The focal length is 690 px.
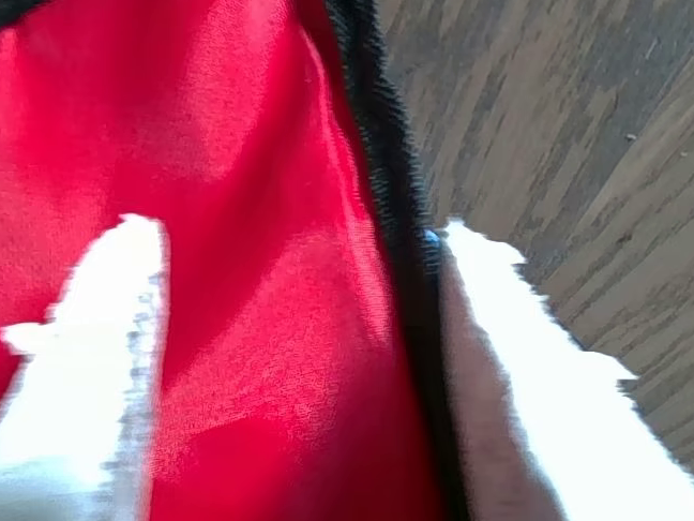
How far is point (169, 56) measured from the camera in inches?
7.08

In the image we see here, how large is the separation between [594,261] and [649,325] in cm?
3.4

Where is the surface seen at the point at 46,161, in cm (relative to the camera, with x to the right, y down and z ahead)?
(-8.6, -2.9, 19.0)

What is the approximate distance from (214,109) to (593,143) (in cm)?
10.5

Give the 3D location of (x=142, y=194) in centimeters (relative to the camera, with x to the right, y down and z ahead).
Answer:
(-5.5, -1.8, 18.2)

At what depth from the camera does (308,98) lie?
0.576 feet

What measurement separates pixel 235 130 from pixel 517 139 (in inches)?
3.16

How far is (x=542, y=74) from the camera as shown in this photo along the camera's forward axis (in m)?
0.20

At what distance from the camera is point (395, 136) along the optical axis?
0.17m

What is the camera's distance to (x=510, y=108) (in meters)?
0.20

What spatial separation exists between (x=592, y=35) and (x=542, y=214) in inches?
2.05

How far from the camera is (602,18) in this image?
18.7 centimetres

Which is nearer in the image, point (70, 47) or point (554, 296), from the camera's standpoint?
point (70, 47)

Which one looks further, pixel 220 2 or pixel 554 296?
pixel 554 296

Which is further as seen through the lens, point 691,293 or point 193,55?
point 691,293

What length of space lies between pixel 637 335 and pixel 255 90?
15.2 cm

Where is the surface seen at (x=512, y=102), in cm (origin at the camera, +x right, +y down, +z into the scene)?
(4.4, -4.3, 19.9)

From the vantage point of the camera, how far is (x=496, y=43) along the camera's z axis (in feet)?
0.62

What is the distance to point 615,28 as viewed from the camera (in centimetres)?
18.8

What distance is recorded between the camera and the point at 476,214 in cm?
21.6
